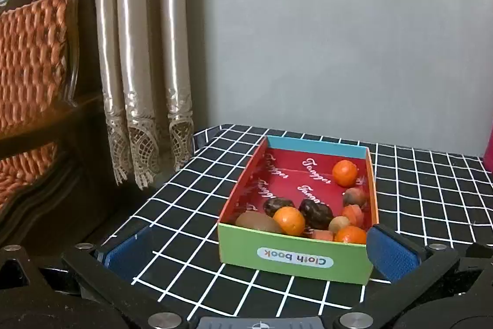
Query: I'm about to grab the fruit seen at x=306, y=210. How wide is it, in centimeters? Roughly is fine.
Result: 4
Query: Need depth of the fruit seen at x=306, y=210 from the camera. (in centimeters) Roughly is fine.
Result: 38
